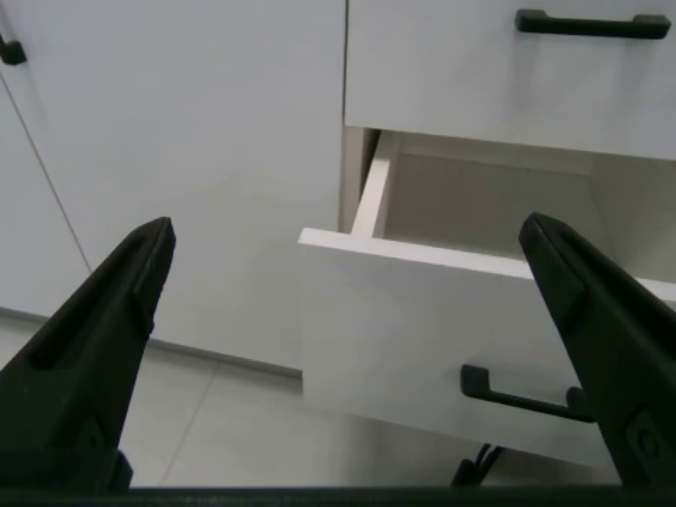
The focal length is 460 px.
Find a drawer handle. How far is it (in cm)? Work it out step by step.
Position in the image: (649, 27)
Endpoints: (515, 20), (669, 28)
Apparent span = sqrt((669 - 515)**2 + (28 - 20)**2) = 154 px
Real span ~ 10.7 cm
Distance = focal length * real span / apparent span = 460 * 10.7 / 154 = 32.0 cm
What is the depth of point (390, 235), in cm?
60.0
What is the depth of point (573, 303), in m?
0.105
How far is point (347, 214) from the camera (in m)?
0.527
